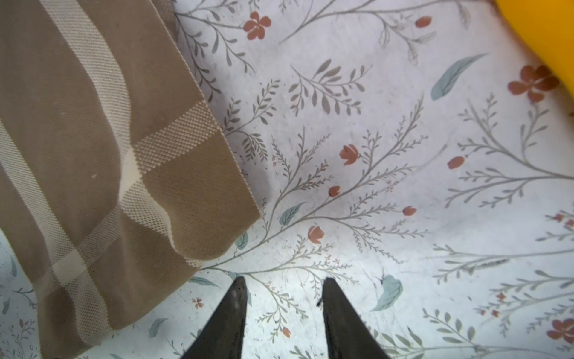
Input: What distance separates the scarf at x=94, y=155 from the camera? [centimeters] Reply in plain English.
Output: The scarf at x=94, y=155 lies at roughly 15.7 centimeters from the camera.
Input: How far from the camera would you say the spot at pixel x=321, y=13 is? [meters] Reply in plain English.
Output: Measured from the camera, the spot at pixel x=321, y=13 is 0.128 meters away.
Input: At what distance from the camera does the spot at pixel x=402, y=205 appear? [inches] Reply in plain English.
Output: In this image, the depth of the spot at pixel x=402, y=205 is roughly 5.0 inches.
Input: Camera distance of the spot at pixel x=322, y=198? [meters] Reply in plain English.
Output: The depth of the spot at pixel x=322, y=198 is 0.140 meters.
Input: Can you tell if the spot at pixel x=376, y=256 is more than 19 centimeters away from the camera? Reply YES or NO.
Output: NO
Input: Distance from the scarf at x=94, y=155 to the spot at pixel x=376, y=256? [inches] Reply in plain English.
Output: The Euclidean distance from the spot at pixel x=376, y=256 to the scarf at x=94, y=155 measures 8.8 inches.
